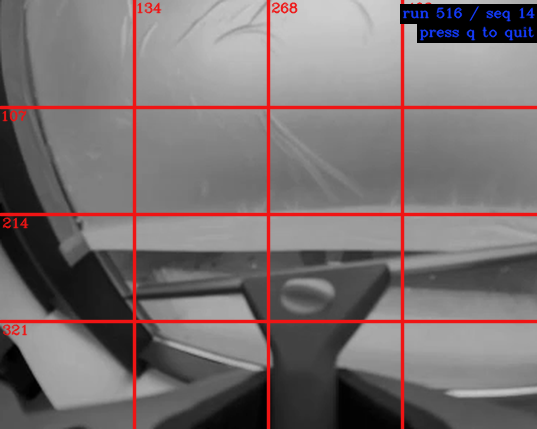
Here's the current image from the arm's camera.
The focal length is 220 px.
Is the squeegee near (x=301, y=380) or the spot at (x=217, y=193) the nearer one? the squeegee near (x=301, y=380)
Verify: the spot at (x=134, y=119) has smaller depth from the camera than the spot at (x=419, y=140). no
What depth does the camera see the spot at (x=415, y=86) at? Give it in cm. 13.1 centimeters
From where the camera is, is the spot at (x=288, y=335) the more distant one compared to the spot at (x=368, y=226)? no
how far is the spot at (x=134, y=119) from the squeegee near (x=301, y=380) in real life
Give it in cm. 30.1 centimeters
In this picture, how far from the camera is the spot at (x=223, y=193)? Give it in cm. 23.7 centimeters
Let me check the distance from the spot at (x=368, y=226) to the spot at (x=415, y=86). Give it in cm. 12.2 centimeters
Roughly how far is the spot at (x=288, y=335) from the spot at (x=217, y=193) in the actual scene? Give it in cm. 17.9 centimeters
